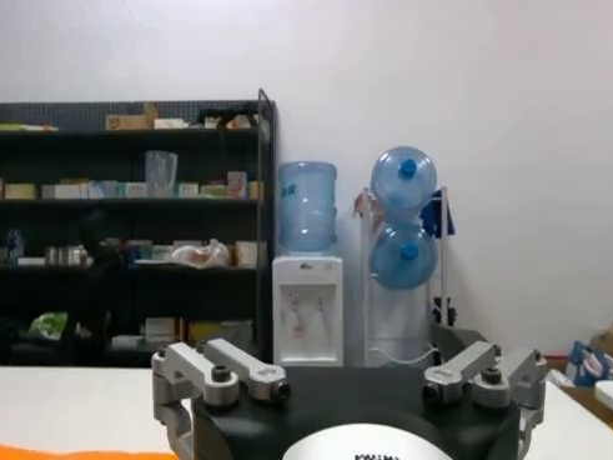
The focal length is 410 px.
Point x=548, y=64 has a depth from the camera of 1.99m.
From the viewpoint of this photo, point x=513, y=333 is 2.04m away.
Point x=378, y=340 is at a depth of 2.08m.
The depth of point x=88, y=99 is 2.19m.
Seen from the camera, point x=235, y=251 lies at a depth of 1.93m.
